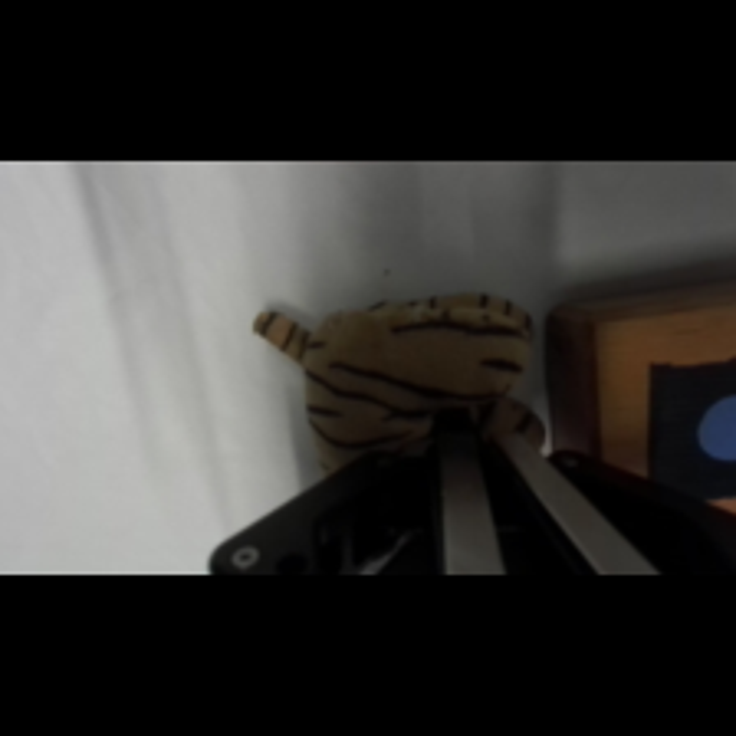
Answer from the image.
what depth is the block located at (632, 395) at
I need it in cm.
Approx. 13.2 cm.

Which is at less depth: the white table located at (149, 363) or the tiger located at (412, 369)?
The tiger.

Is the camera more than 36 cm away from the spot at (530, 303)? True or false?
False.

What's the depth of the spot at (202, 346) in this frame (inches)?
Approx. 6.9 in.

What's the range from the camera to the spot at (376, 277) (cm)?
Approx. 16.4 cm.

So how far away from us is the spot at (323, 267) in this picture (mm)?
Approx. 164 mm.

